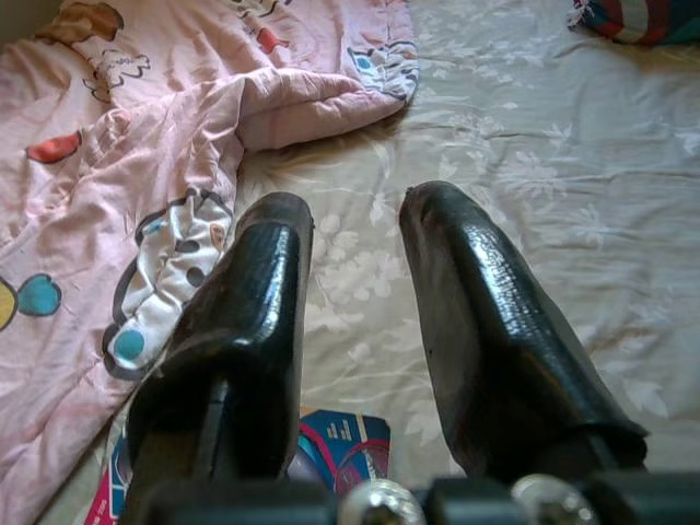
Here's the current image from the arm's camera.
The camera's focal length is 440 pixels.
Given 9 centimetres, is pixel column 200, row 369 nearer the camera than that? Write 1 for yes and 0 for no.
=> 1
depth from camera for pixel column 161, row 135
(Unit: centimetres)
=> 49.9 centimetres or so.
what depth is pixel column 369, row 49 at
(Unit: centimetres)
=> 73.7 centimetres, roughly.
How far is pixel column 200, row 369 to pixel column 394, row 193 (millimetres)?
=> About 493 millimetres, straight-line.
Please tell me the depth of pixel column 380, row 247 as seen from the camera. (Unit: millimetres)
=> It's about 486 millimetres away.
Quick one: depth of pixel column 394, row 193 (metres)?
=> That's 0.543 metres.
